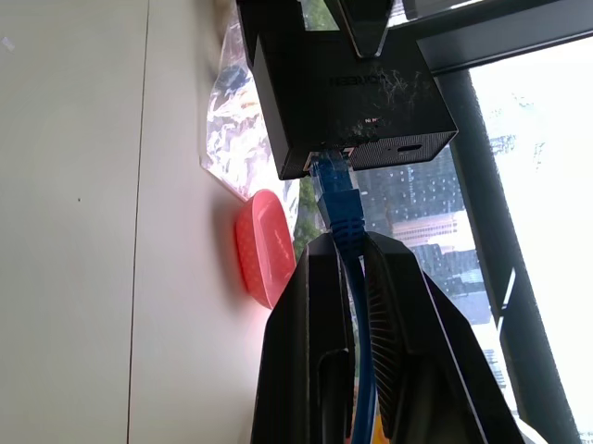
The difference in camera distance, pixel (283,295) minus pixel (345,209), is -23 millimetres.
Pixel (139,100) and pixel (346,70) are 283 millimetres apart.
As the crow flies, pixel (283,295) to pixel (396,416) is 30 millimetres.
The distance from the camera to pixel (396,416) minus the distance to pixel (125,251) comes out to -211 millimetres.
